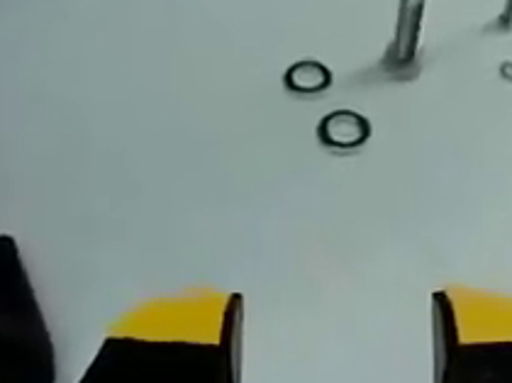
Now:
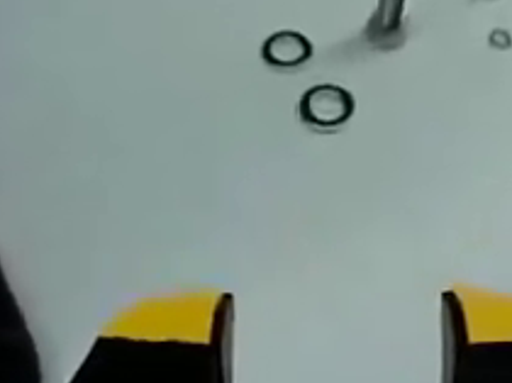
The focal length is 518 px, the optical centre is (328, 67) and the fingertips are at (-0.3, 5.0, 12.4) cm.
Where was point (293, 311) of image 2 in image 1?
[303, 321]
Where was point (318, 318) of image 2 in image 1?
[326, 327]
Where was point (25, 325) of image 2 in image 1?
[44, 323]
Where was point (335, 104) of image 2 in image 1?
[352, 128]
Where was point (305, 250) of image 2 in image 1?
[317, 263]
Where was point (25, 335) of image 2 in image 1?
[43, 332]
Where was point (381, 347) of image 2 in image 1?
[384, 357]
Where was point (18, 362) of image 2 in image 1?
[34, 359]
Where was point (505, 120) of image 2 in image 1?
out of view
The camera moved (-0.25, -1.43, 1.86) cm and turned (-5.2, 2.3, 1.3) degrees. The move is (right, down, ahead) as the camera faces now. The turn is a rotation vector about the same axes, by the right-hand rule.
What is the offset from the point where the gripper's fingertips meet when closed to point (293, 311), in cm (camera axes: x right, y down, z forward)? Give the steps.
In image 1: (303, 321)
Lens distortion: large, but it mostly cancels out here
With the camera's turn undone = (303, 321) rotated by (5.2, -2.3, -1.3) degrees = (289, 266)
Disparity in y = 266 - 311 = -45 px
Pixels from centre = 266 - 67 = 199 px
Depth = (focal length * move down - pixels from centre * move ahead) / disparity = (518 * (-1.43) - 199 * 1.86) / (-45) = (-740.74 - 370.14) / (-45) = -1110.88 / (-45) = 24.7 cm
Right of the camera: about -1.8 cm
Down from the camera: about 12.6 cm
From the fingertips = (right, down, depth) - fingertips = (-1.8, 12.6, 24.7) - (-0.3, 5.0, 12.4) = (-1.5, 7.6, 12.3) cm
Would the fingertips close on that exact spot? no
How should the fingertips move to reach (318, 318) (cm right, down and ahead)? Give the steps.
In image 1: (326, 327)
Lens distortion: large, but it mostly cancels out here
With the camera's turn undone = (326, 327) rotated by (5.2, -2.3, -1.3) degrees = (311, 271)
Disparity in y = 271 - 318 = -47 px
Pixels from centre = 271 - 67 = 204 px
Depth = (focal length * move down - pixels from centre * move ahead) / disparity = (518 * (-1.43) - 204 * 1.86) / (-47) = (-740.74 - 379.44) / (-47) = -1120.18 / (-47) = 23.8 cm
Right of the camera: about -0.5 cm
Down from the camera: about 12.6 cm
From the fingertips = (right, down, depth) - fingertips = (-0.5, 12.6, 23.8) - (-0.3, 5.0, 12.4) = (-0.2, 7.6, 11.4) cm
Would the fingertips close on that exact spot? no
